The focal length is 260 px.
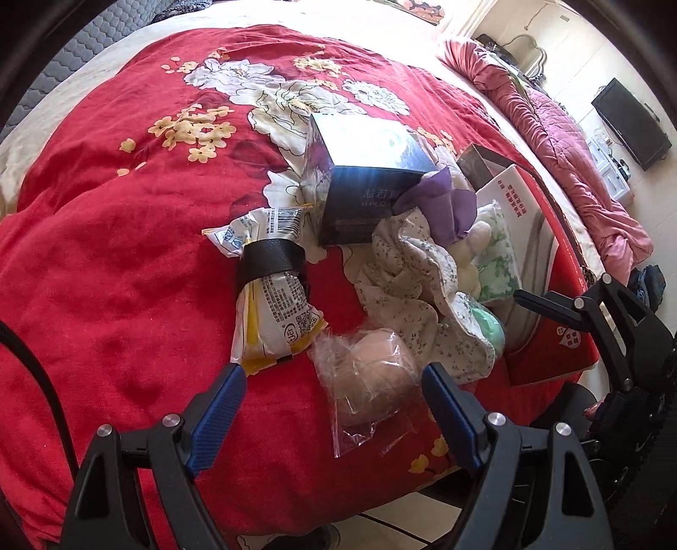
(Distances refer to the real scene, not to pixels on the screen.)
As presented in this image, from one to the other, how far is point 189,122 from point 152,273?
0.159 m

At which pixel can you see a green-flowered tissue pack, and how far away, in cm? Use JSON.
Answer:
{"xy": [495, 253], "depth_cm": 16.7}

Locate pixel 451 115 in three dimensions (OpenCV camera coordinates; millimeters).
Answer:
(213, -335, 361)

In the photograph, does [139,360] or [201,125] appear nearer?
[139,360]

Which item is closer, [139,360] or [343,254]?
[139,360]

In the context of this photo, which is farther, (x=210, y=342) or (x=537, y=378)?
(x=537, y=378)

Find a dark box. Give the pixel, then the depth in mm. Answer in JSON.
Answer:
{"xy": [363, 186], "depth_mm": 142}

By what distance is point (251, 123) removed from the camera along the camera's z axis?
0.654 feet

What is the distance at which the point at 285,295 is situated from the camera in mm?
127

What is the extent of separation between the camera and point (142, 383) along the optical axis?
0.109 metres

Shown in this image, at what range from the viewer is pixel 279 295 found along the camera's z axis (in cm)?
12.6

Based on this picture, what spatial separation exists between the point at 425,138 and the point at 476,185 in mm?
88

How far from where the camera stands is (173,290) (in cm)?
13.4

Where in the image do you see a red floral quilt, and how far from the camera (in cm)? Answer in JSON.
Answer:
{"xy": [126, 262], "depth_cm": 12.5}

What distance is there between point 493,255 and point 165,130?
0.304m

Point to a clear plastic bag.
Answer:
(372, 380)

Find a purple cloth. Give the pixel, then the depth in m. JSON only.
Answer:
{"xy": [441, 203], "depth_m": 0.139}

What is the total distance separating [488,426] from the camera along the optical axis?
0.068 meters

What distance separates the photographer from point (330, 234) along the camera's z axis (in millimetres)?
174

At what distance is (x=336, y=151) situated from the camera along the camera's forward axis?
0.433 ft

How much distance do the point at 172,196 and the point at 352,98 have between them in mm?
272

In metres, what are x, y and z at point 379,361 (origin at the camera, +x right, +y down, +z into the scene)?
(0.020, 0.030, 0.116)
